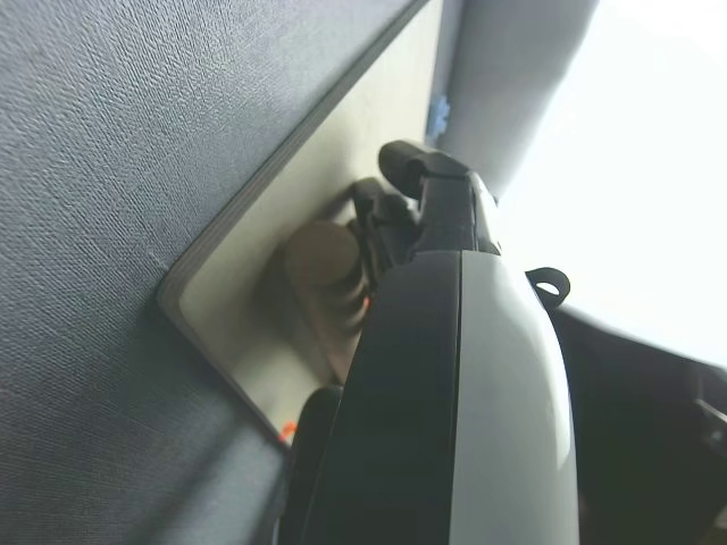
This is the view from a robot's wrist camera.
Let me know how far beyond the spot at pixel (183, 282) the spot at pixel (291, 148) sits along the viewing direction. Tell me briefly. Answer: It's 2.7 cm farther away.
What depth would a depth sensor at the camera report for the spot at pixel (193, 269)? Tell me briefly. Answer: It's roughly 9.7 cm from the lens.
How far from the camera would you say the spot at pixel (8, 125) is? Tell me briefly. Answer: Estimated at 5.3 cm.
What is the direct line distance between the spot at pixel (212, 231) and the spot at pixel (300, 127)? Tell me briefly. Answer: approx 4.9 cm
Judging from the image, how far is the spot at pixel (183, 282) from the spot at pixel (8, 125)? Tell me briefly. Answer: 4.8 cm or so.
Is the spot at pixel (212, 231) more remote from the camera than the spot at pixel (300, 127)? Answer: No
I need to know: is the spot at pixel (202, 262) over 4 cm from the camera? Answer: Yes
